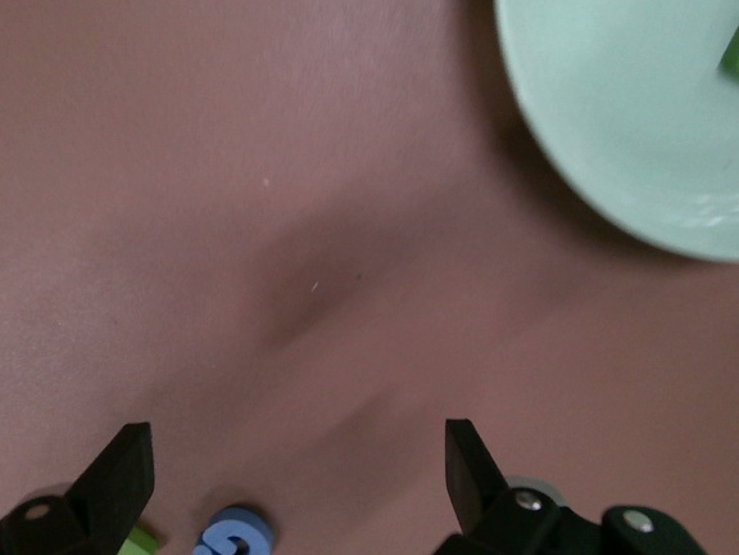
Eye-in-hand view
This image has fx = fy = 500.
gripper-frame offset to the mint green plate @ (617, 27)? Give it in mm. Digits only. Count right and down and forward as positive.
(118, -139, 34)

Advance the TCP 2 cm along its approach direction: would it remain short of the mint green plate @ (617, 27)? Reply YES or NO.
YES

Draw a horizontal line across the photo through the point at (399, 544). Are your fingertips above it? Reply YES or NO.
YES

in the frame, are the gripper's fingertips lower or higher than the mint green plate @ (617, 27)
lower

